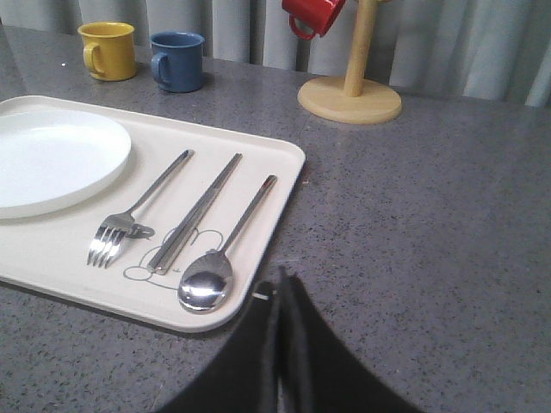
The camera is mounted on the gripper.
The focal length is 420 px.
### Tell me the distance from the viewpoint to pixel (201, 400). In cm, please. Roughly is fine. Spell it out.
Six centimetres

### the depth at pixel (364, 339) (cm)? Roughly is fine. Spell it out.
Twenty-nine centimetres

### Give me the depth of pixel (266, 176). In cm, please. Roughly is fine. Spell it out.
Forty-four centimetres

